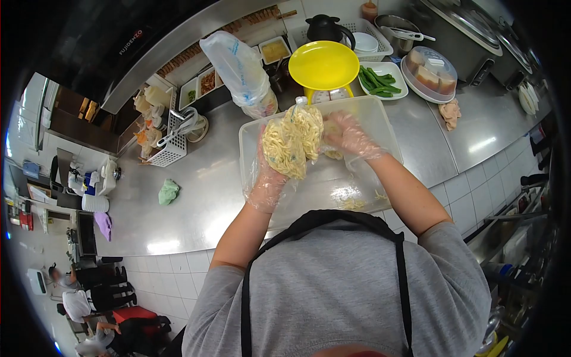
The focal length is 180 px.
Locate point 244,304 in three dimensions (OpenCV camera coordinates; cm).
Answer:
(-4.6, 14.1, 17.2)

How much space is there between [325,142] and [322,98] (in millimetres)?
164

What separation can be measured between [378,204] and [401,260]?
281 millimetres

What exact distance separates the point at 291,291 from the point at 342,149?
0.891 ft

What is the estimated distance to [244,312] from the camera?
0.162 m

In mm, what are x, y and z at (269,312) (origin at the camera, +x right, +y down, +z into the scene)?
(-17, 140, 158)

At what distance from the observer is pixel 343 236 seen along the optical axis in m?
0.229

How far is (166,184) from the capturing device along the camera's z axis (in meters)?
0.592

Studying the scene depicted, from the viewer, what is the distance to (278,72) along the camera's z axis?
485mm

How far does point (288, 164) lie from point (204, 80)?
0.557 meters

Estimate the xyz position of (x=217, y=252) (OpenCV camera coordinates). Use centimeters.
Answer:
(-13.1, 13.8, 31.9)

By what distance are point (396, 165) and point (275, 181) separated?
0.762ft

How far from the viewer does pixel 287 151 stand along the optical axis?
0.943ft

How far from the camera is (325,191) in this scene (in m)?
0.454

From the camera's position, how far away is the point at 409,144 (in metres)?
0.419

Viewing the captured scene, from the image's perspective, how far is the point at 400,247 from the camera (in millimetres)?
170

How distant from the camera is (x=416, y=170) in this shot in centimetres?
39.8
